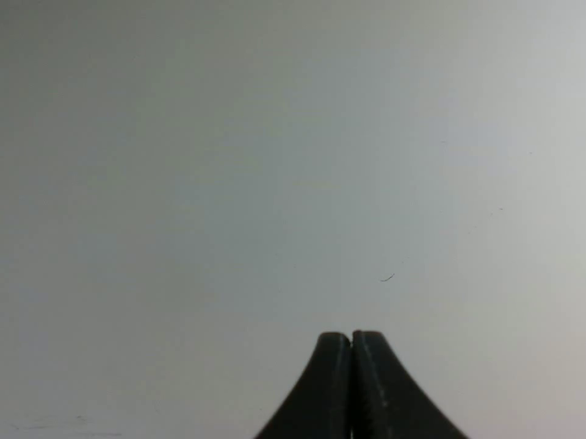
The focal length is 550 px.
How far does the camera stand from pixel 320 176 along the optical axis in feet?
1.312

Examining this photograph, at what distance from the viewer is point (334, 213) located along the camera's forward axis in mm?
397

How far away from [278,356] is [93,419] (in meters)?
0.130

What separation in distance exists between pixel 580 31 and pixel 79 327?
1.391ft

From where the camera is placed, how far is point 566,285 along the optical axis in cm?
39.4

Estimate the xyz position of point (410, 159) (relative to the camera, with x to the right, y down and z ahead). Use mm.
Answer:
(86, -44, 402)

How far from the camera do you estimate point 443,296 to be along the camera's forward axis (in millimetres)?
393

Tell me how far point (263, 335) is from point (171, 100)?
0.180 meters

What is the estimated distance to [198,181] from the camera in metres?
0.399

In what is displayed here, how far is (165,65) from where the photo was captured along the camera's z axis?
0.408 metres

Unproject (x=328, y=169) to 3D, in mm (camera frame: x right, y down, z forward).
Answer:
(26, -37, 401)

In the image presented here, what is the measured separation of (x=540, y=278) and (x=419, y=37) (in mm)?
200

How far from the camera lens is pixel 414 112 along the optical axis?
0.405m

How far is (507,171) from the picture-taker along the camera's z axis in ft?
1.317

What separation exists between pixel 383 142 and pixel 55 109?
0.232m

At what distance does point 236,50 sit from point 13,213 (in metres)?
0.192

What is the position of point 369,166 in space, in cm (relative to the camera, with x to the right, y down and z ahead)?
(5.6, -3.9, 40.1)

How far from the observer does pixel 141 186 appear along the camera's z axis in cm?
39.9
